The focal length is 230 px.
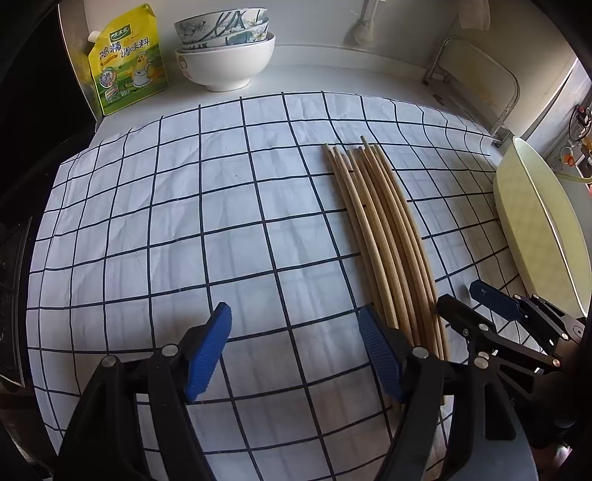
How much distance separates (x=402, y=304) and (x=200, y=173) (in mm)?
195

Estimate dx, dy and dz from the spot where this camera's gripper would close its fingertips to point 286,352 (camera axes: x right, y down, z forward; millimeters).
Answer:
(-5, 31, 0)

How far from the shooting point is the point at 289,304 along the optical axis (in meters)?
0.144

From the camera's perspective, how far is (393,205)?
175 millimetres

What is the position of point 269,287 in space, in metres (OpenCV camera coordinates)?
(-0.017, 0.026, 0.147)

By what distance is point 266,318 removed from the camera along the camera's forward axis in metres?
0.139

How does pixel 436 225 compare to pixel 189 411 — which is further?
pixel 436 225

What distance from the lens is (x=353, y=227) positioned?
0.172 m

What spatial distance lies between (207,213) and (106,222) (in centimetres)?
10.6

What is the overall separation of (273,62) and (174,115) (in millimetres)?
223

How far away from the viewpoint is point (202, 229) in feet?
0.525

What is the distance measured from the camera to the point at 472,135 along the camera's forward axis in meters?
0.250

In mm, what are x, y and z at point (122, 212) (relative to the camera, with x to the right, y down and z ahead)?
(-156, -32, 159)

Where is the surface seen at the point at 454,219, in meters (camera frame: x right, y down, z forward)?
(0.165, -0.029, 0.191)

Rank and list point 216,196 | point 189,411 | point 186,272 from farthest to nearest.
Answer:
point 216,196 > point 186,272 > point 189,411

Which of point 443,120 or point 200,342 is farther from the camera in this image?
point 443,120

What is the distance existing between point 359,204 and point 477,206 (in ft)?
0.573

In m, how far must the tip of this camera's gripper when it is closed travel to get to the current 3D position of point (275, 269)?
0.033

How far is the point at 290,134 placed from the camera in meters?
0.209

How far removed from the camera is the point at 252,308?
0.462ft

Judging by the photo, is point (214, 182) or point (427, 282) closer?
point (427, 282)

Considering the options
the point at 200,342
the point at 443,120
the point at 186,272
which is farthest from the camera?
the point at 443,120

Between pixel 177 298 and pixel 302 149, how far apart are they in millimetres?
169

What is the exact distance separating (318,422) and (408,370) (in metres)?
0.083

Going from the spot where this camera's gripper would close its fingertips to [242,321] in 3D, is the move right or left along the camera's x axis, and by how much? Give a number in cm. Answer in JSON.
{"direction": "left", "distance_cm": 3.3}

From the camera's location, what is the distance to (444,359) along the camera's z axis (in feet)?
0.423

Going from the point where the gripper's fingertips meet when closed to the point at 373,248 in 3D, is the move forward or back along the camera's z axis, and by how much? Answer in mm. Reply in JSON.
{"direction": "forward", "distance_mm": 25}
